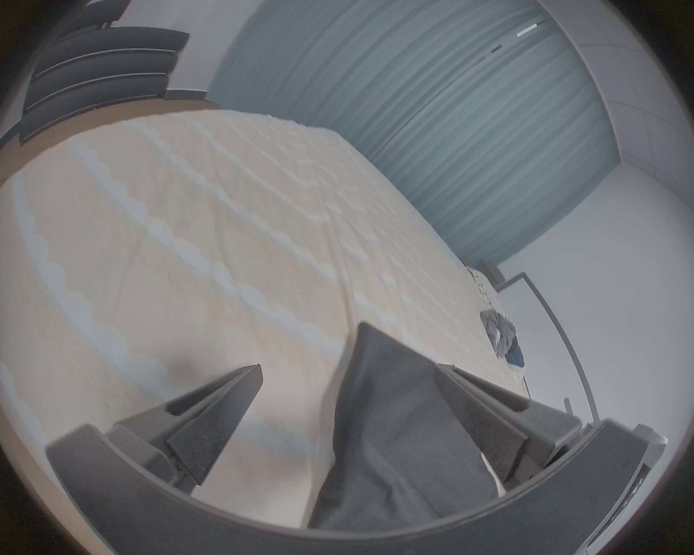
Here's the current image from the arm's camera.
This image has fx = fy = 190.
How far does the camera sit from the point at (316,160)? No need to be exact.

about 16 in

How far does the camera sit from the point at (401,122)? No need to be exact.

about 44 in

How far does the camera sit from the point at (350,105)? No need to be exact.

about 43 in

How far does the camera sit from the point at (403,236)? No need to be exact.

about 20 in

